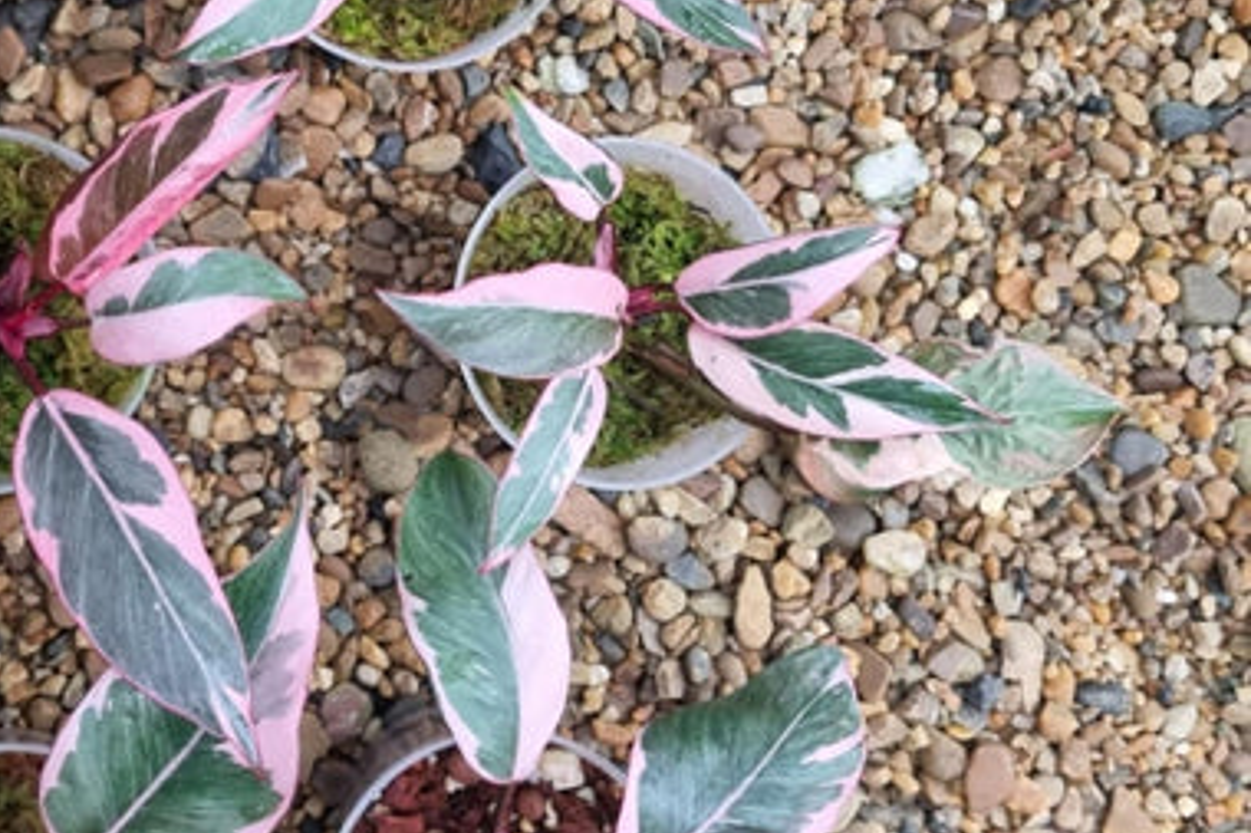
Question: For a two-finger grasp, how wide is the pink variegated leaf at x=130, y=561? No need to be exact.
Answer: 4 cm

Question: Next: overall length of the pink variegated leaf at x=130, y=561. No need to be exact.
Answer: 11 cm

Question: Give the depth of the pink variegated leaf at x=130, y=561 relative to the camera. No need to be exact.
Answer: 68 cm

